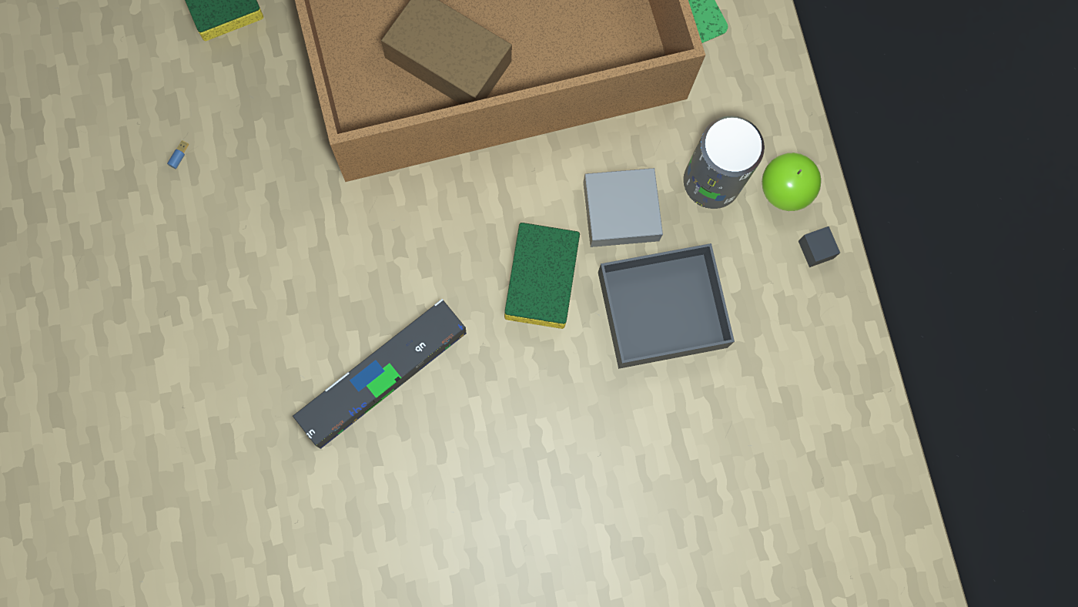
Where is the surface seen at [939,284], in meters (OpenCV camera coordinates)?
(0.682, -0.032, 1.963)

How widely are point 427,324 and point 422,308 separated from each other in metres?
0.05

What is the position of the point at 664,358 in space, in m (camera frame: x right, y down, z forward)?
(0.136, 0.059, 1.247)

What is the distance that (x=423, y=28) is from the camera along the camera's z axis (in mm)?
1276

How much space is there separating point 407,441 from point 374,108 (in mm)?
377

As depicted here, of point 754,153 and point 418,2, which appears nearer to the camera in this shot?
point 754,153

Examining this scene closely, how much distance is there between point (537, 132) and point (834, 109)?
903 millimetres

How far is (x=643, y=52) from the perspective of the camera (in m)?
1.33

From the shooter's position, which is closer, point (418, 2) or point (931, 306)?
point (418, 2)

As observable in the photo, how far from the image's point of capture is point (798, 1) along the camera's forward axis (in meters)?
2.06

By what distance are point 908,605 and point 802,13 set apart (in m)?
1.19

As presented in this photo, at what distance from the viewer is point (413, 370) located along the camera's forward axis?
3.996 feet

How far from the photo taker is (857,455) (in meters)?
1.24

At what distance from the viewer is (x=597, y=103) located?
1260 millimetres

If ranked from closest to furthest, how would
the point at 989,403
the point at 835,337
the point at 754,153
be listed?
the point at 754,153, the point at 835,337, the point at 989,403

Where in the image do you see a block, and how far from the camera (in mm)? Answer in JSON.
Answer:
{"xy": [818, 246], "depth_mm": 1264}

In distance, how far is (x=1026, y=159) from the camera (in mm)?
2017

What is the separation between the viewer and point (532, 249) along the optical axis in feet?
4.08

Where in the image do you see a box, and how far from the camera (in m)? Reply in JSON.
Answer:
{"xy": [379, 374], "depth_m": 1.205}
